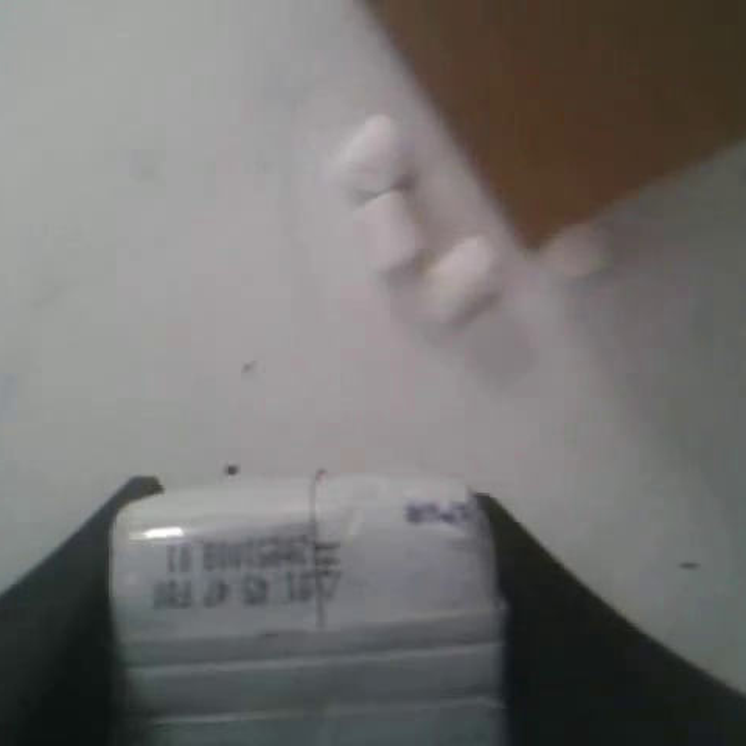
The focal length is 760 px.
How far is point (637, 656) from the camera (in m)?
0.08
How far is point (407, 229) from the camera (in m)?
0.34
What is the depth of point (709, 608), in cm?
32.7
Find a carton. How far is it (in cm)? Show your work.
Pixel: (308, 583)
Opposite edges: (111, 609), (504, 609)
Size in the image = 504 − 111 = 393 px
True size ≈ 4.1 cm
Depth = focal length × true size ÷ size in the image = 760 × 4.1 ÷ 393 = 7.9 cm
